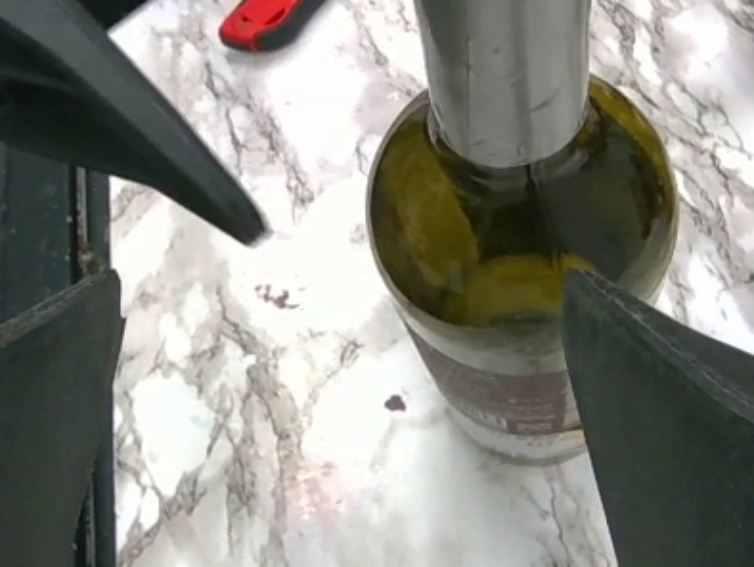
(1) Which direction should the gripper move sideways to give the red box cutter a wide berth?
Solution: Right.
(2) Will the fingertips go beyond the red box cutter if the gripper is pushed forward 210 millimetres?
Solution: Nope.
